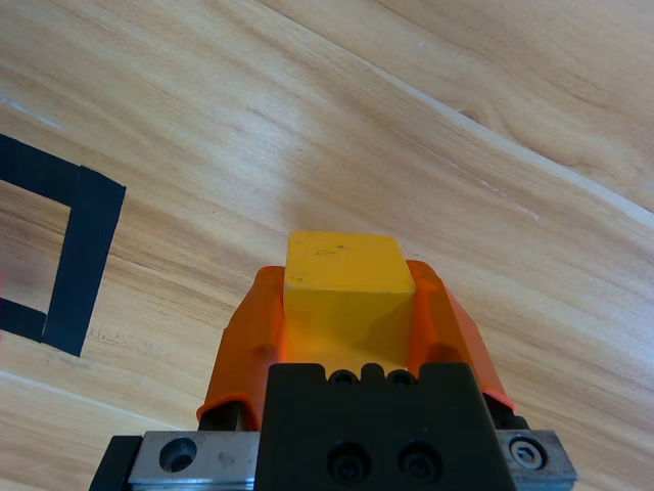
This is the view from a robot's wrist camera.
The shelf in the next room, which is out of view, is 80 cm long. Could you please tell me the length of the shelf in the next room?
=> The shelf in the next room is 80 cm long.
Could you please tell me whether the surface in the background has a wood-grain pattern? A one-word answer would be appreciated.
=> Yes
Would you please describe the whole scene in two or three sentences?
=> A gripper with orange fingers and a black and metal base is holding a yellow block. Behind it is a light surface with a wood-grain pattern. Part of an outline made of black strips can be seen at the left edge.
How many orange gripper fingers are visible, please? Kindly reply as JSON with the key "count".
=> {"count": 2}
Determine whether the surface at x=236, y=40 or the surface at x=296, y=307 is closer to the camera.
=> The surface at x=296, y=307 is in front.
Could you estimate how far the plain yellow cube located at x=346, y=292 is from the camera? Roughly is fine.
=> The plain yellow cube located at x=346, y=292 sits about 120mm away.
